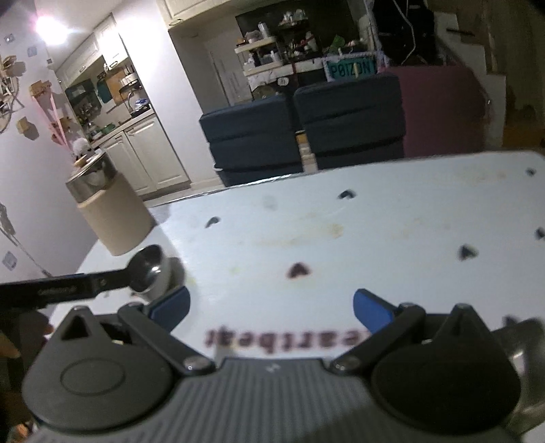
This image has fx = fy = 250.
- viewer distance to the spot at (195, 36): 1.64 metres.
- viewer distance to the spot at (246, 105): 0.77 metres.
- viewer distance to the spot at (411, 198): 0.35 metres.
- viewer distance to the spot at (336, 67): 1.44 metres.
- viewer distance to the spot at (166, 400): 0.04 metres.
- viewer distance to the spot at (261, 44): 1.46 metres.
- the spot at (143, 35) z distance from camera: 1.33 metres.
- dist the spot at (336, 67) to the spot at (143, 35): 1.51 metres.
